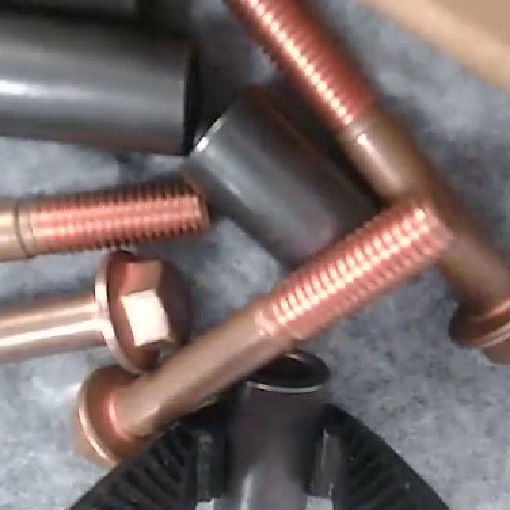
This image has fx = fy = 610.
Q1. Work out how far the short dark sleeve at (267,480) is from the camera's viewpoint. Report lengths in centimetres. Leave out the unit.
A1. 11.4

Q2. Would the loose sleeve at (267,178) make it through a 4.5 cm-wide passage?
A2. Yes.

Q3. Give me the range from the camera to the slanting bolt at (307,290). Report lengths in centimetres. Leave out the unit.
A3. 9.7

Q4. The long bolt at (402,163) — depth, in centimetres? Leave out the unit.
A4. 10.2

Q5. How far does the camera sit from the loose sleeve at (267,178), in centimetres? Leave out the unit.
A5. 9.6

